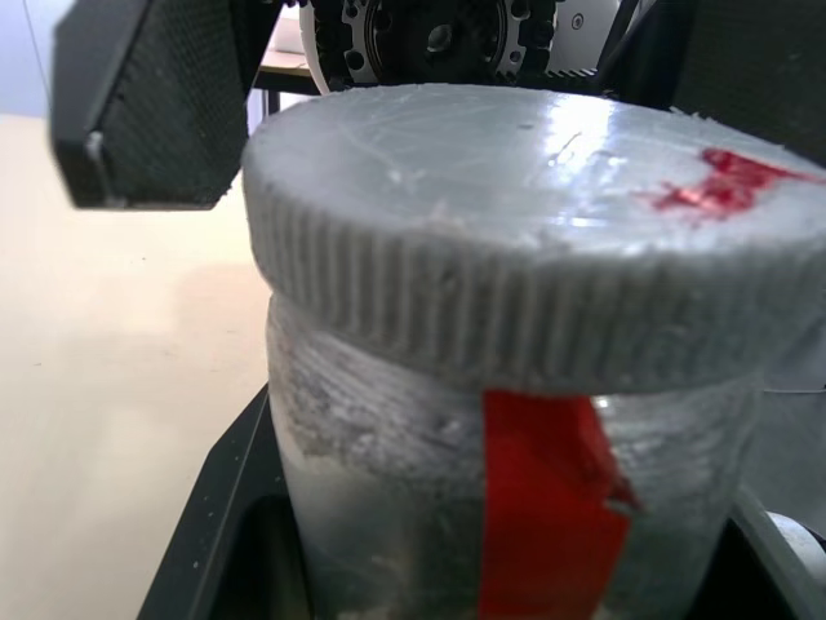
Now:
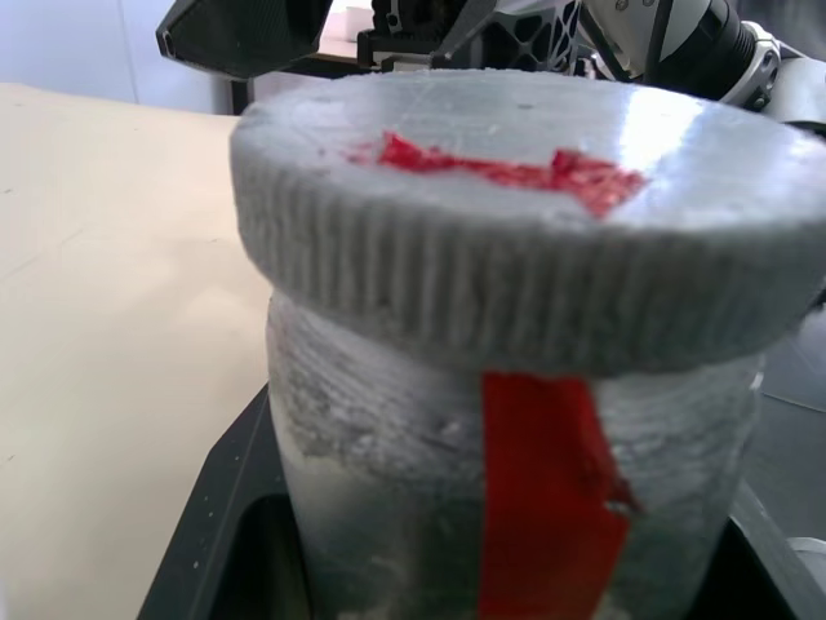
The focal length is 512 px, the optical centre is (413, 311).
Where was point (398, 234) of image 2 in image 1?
moved
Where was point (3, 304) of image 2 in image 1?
out of view
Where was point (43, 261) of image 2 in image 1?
out of view
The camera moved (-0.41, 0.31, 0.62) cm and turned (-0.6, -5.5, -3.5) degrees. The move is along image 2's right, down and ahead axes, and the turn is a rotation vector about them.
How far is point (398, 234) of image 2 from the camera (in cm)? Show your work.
In image 1: it moved, so can't triangulate
Depth by eye ~ 5.2 cm
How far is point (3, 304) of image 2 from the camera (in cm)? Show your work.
In image 1: out of view, so can't triangulate
Depth by eye ~ 30.2 cm
